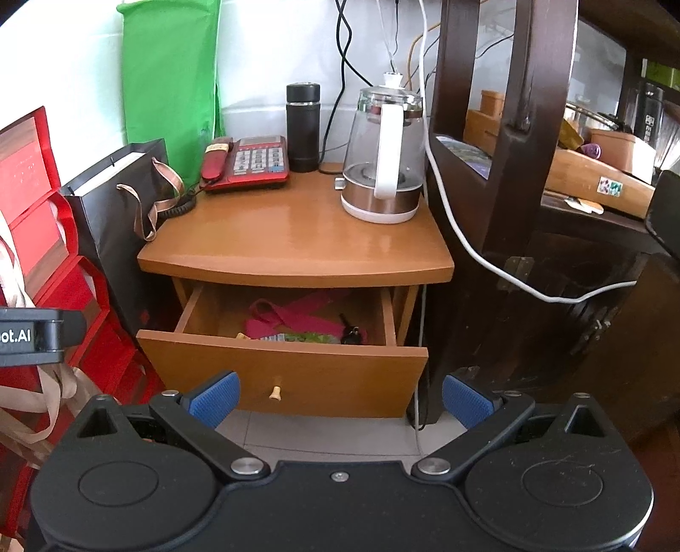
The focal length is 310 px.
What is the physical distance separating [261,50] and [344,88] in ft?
0.74

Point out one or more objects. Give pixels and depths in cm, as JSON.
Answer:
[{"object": "drawer", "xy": [282, 369], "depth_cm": 39.3}, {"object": "desk", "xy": [297, 246], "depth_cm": 46.0}]

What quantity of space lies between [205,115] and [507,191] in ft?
2.20

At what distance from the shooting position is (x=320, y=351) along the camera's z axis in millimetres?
367

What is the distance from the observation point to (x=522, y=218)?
0.35 metres

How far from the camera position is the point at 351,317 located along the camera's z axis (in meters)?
0.64

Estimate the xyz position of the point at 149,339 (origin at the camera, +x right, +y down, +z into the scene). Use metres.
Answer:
(-0.261, 0.062, 0.366)

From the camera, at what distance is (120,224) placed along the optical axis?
15.89 inches

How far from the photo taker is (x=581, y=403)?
67 mm

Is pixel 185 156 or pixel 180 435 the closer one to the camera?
pixel 180 435

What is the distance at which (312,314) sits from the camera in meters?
0.63

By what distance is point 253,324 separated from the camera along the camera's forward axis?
59.0 cm

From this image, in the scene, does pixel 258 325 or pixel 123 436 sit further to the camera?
pixel 258 325

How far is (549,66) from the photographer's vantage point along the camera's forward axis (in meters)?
0.21

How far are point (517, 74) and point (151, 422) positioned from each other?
0.42 meters

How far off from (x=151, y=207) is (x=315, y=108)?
1.281 feet

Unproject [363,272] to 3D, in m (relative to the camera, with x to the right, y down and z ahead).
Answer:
(0.032, -0.031, 0.427)

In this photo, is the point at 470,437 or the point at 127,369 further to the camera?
the point at 127,369
